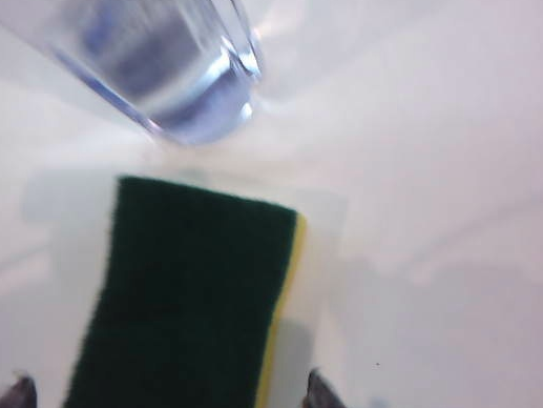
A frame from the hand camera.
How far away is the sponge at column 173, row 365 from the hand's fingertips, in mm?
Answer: 80
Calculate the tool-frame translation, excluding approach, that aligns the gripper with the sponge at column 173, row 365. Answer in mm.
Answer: left: 8 / down: 61
